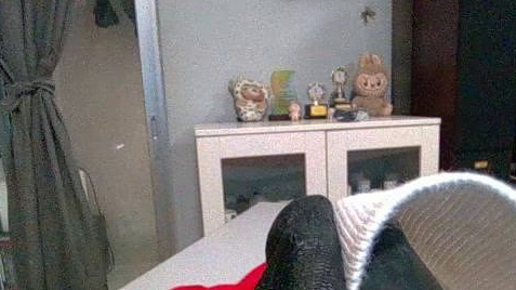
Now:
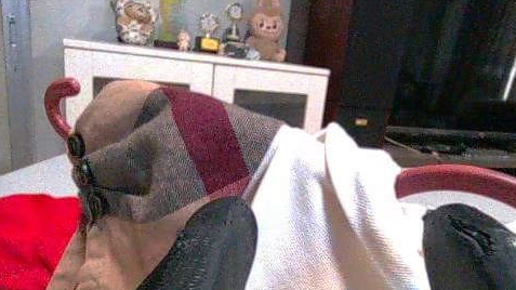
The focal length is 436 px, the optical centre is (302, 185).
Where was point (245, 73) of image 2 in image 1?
[355, 134]
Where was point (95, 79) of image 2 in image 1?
[223, 160]
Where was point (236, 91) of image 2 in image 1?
[349, 153]
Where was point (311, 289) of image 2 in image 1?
out of view
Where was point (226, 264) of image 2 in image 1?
on the gripper
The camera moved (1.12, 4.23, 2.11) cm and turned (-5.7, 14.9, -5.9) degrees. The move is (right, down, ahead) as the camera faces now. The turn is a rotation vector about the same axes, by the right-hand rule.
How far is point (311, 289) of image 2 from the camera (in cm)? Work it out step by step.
Match in image 1: out of view, so can't triangulate
Estimated depth ≈ 12.5 cm
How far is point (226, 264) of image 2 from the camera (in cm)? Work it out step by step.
Match in image 1: it moves with the camera, so can't triangulate
Estimated depth ≈ 7.6 cm
